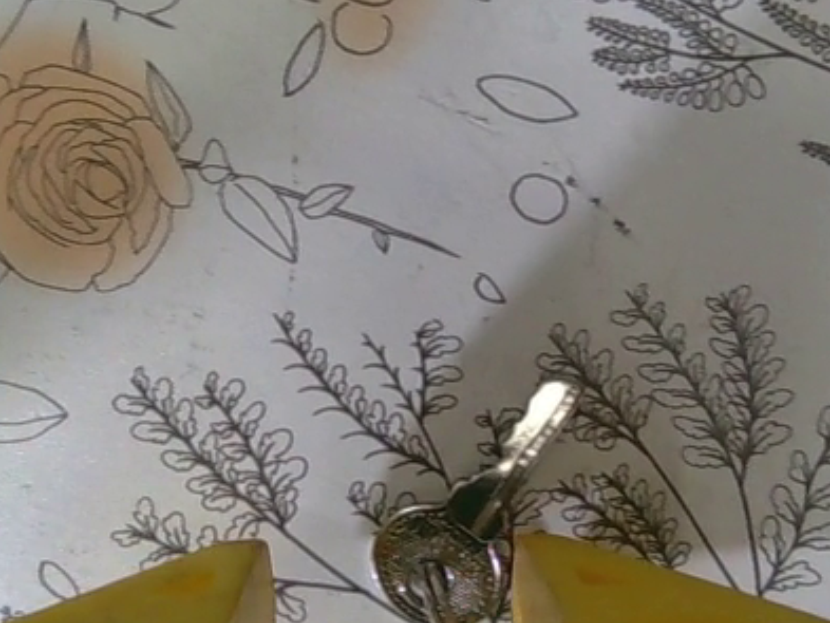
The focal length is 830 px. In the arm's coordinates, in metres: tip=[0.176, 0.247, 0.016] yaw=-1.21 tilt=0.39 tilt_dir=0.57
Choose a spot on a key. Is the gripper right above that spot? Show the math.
Key: at (474, 531)
Going straight down, the gripper lands at: (397, 562)
Offset right in the image ≈ 0.009 m
Offset up in the image ≈ 0.004 m
Image right, in the arm's axes = (cos(yaw), sin(yaw)) = (cos(-1.21), sin(-1.21)) = (0.353, -0.936)
Image up, in the arm's axes = (-sin(yaw), cos(yaw)) = (0.936, 0.353)
Move = offset right * image right + offset up * image up = 0.009 * (0.353, -0.936) + 0.004 * (0.936, 0.353) = (0.007, -0.007) m
Goal = tip + move = (0.176, 0.247) + (0.007, -0.007) = (0.183, 0.240) m
Distance to move = sqrt(0.007^2 + (-0.007)^2) = 0.010 m
Lined up (within 0.02 m)? 0.010 < 0.02, so yes
